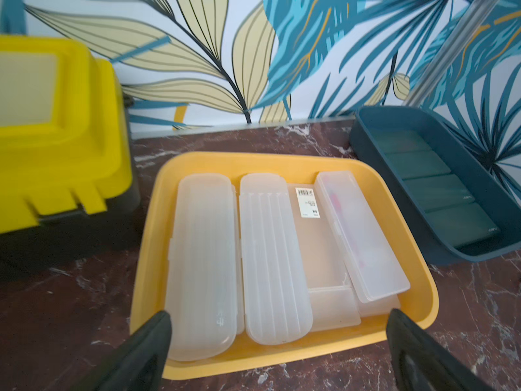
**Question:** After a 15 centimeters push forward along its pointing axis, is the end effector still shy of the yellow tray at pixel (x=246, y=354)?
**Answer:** no

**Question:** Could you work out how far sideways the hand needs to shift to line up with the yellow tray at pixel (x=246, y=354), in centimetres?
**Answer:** left by 3.1 centimeters

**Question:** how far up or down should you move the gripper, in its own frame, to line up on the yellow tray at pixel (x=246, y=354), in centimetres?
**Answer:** down by 14.3 centimeters

